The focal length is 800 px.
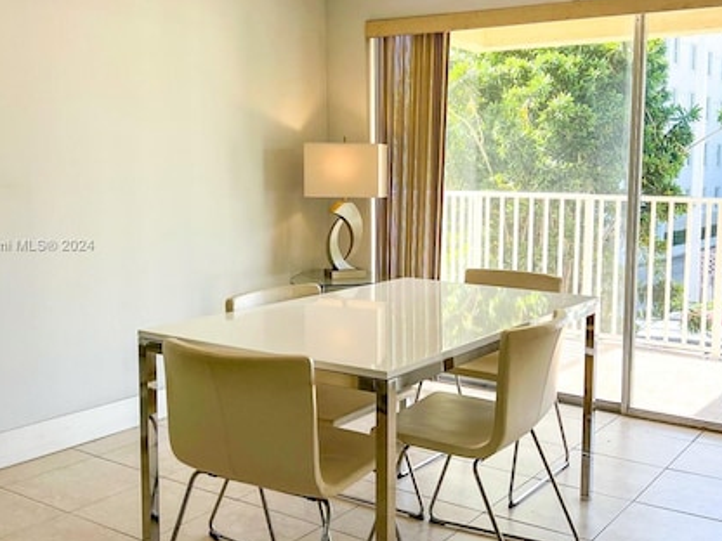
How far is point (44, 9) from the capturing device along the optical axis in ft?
11.4

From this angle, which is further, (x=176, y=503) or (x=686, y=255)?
(x=686, y=255)

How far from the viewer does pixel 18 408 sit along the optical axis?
3.56 meters

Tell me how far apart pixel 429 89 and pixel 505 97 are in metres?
0.46

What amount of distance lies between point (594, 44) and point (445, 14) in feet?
2.75

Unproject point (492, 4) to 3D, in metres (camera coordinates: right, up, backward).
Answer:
(0.71, 1.44, -4.24)

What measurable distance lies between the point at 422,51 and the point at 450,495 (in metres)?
2.57

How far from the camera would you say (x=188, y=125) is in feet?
13.5

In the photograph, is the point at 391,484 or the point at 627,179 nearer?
the point at 391,484

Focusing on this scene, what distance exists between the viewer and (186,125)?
412 centimetres

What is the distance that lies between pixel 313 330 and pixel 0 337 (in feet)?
5.73

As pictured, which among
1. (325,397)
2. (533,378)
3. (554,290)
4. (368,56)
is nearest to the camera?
(533,378)

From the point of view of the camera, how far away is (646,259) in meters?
5.17

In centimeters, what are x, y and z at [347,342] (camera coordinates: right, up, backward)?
(-3, -19, -219)

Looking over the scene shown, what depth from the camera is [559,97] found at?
441cm

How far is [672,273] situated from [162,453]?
3437mm

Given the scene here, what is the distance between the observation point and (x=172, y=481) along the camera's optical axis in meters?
3.34

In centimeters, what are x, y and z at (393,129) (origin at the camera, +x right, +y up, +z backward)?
(19, 84, -472)

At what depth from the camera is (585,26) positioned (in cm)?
420

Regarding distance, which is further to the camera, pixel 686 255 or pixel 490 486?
pixel 686 255

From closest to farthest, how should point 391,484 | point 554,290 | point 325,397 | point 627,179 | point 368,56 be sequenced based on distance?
1. point 391,484
2. point 325,397
3. point 554,290
4. point 627,179
5. point 368,56

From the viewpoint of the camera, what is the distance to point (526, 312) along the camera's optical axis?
104 inches

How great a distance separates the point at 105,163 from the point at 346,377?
2284 mm
